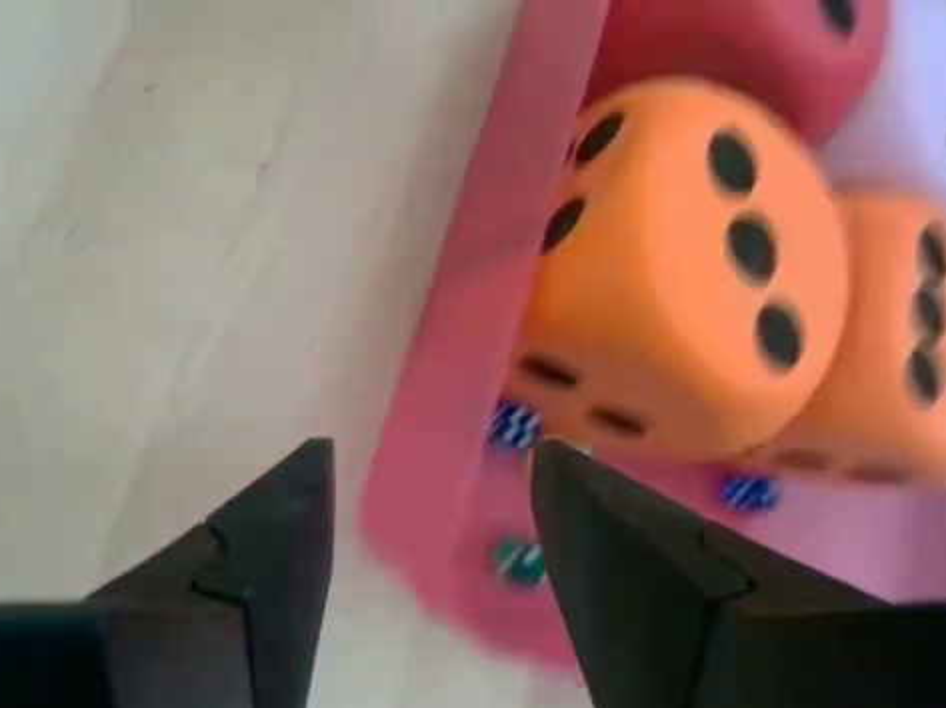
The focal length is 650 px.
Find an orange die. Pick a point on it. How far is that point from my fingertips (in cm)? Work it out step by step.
Where the fingertips would meet: pixel (442, 469), depth ≈ 10.9 cm
Orange die: pixel (689, 309), depth ≈ 15.0 cm
Ahead = object depth - fingertip depth = 15.0 - 10.9 = 4.1 cm
Right of the fingertips ≈ 6.1 cm
Down from the fingertips ≈ -3.0 cm
Distance = sqrt(ahead^2 + right^2 + down^2) = sqrt(4.1^2 + 6.1^2 + (-3.0)^2) = 7.9 cm
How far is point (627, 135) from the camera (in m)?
0.166
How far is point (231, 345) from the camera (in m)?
0.182
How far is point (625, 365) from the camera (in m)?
0.160
